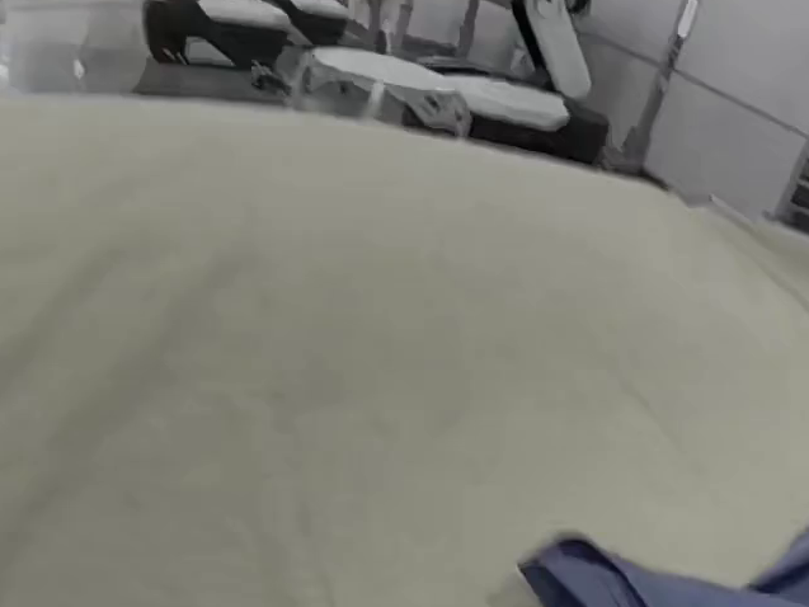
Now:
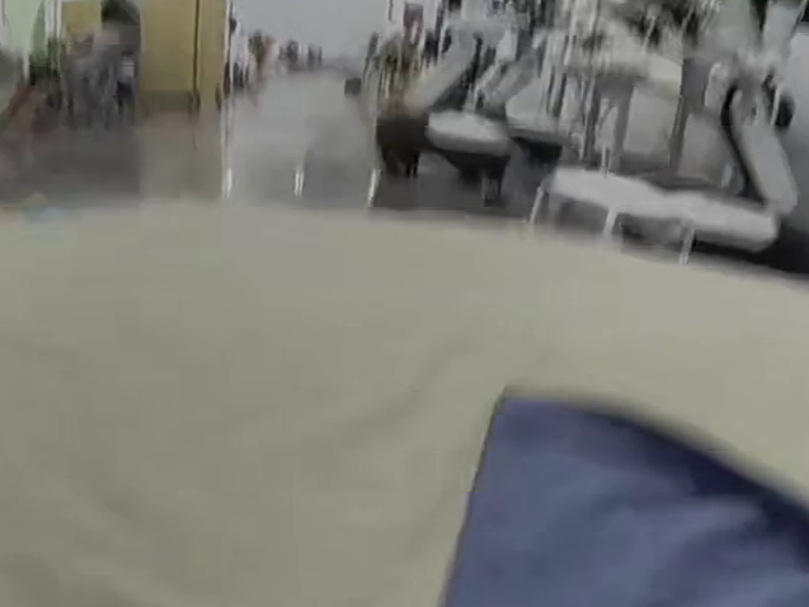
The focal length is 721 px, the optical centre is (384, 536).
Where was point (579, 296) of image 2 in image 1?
[313, 181]
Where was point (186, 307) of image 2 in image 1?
out of view
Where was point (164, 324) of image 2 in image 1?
out of view
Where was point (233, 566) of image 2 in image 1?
out of view
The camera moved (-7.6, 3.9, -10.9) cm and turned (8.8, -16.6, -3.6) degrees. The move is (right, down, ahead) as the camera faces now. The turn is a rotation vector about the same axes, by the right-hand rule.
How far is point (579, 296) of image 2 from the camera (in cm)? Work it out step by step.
Match in image 1: (313, 181)
Lens distortion: too large to triangulate
Estimated depth ≈ 69.5 cm
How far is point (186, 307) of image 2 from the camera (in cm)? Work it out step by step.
Match in image 1: out of view, so can't triangulate
Estimated depth ≈ 57.4 cm
